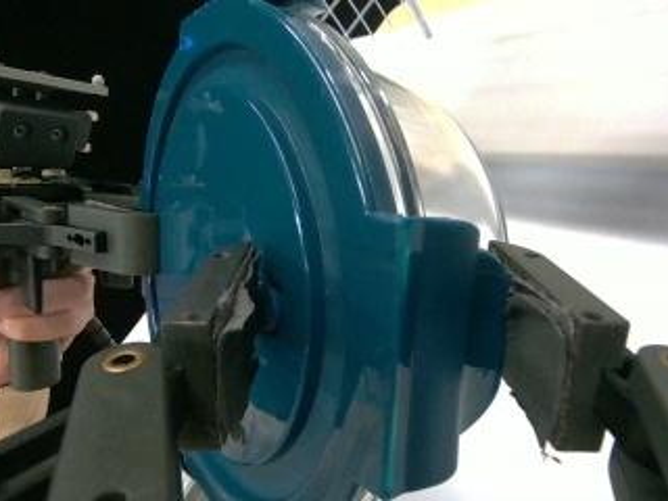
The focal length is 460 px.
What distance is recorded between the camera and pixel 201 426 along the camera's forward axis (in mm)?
69

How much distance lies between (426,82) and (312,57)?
1.222 feet

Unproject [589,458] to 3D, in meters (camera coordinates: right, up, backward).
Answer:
(0.111, -0.090, -0.196)

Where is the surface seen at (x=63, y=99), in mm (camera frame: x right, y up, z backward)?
(-145, 81, -242)

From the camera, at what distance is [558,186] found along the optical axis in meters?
0.283

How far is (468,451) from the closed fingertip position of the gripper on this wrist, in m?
0.160

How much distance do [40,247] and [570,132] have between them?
0.973 ft

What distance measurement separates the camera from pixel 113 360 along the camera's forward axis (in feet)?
0.213

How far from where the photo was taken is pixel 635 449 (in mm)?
62

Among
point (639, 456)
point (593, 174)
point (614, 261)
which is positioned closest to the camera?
point (639, 456)

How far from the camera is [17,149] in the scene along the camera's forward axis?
0.222 meters

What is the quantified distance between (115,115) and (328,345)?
3.714 ft

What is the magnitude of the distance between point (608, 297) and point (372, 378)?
8.01 inches

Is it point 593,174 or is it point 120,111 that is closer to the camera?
point 593,174

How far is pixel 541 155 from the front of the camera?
29.3 cm

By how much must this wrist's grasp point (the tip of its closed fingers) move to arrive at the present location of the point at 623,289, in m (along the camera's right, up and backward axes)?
(0.137, -0.013, -0.115)

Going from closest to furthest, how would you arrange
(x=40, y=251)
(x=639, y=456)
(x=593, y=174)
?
(x=639, y=456)
(x=40, y=251)
(x=593, y=174)

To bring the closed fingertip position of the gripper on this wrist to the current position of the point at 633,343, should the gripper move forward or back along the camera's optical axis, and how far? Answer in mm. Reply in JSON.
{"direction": "forward", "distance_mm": 98}

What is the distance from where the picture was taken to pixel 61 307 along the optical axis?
23.3cm

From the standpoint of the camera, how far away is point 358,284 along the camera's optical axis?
75mm

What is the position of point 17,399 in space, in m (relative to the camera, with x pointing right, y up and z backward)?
(-0.187, -0.088, -0.266)

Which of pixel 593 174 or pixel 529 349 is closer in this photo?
pixel 529 349

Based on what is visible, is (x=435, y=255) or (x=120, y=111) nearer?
(x=435, y=255)

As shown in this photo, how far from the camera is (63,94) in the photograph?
23.9 centimetres

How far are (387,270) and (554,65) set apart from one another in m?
0.333

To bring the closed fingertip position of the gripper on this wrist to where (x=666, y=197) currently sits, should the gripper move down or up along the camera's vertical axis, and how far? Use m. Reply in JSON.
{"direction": "up", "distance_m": 0.035}
